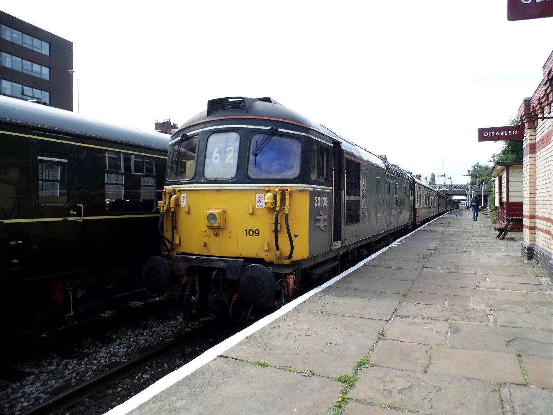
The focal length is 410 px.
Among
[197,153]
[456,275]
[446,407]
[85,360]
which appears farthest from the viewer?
[456,275]

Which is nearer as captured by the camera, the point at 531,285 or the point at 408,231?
the point at 531,285

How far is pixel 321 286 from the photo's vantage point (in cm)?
702

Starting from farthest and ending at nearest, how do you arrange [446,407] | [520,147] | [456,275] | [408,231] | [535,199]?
[520,147]
[408,231]
[535,199]
[456,275]
[446,407]

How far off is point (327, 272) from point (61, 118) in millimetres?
5170

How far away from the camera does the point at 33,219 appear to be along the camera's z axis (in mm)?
5637

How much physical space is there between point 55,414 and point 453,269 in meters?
7.64

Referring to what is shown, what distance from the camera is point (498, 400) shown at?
305 centimetres

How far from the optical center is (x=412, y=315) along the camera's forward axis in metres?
5.34

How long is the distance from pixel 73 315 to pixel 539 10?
7.52m

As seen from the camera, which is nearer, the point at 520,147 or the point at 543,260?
the point at 543,260

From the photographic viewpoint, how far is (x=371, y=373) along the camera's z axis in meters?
3.58

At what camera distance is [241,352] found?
405cm

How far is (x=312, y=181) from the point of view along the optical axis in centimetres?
625

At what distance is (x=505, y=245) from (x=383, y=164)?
16.2 ft

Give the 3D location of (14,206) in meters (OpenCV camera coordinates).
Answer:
(-3.47, -0.02, 5.39)

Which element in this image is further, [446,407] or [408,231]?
[408,231]

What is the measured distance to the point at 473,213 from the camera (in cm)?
3041

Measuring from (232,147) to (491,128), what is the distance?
7.84 metres

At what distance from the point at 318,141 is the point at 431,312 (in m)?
3.04

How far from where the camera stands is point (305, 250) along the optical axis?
19.9 ft

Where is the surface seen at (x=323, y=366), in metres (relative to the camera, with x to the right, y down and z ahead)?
(0.43, 1.46, 3.75)

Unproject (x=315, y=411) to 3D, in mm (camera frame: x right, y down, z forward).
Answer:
(282, 1490, 2971)
